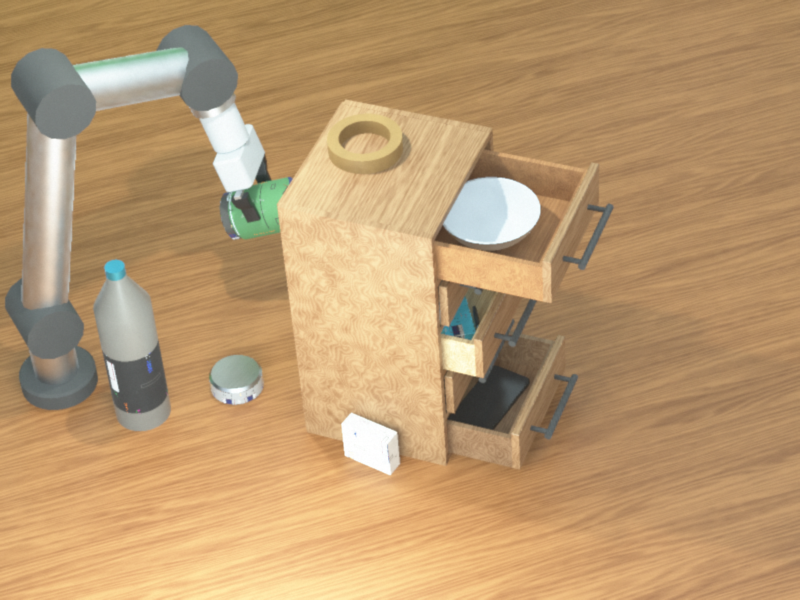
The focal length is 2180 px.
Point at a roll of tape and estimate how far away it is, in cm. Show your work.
Position in the image: (369, 159)
Edges: (327, 144), (402, 144)
Span in pixels = 402 - 327 = 75 px
Real span: about 10.9 cm
Distance from the camera = focal length * real span / span in pixels = 2180 * 10.9 / 75 = 316.8 cm
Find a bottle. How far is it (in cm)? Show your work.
Position in the image: (131, 351)
Edges: (102, 350), (157, 339)
Span in pixels = sqrt((157 - 102)^2 + (350 - 339)^2) = 56 px
Real span: about 8.5 cm
Distance from the camera = focal length * real span / span in pixels = 2180 * 8.5 / 56 = 330.9 cm
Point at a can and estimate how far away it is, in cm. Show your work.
Position in the image: (236, 379)
Edges: (210, 384), (262, 375)
Span in pixels = sqrt((262 - 210)^2 + (384 - 375)^2) = 53 px
Real span: about 8.4 cm
Distance from the camera = focal length * real span / span in pixels = 2180 * 8.4 / 53 = 345.5 cm
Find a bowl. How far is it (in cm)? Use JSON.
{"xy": [492, 214], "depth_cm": 317.9}
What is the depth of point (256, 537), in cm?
325.7
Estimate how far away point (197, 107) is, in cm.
333.2
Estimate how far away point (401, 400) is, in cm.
327.5
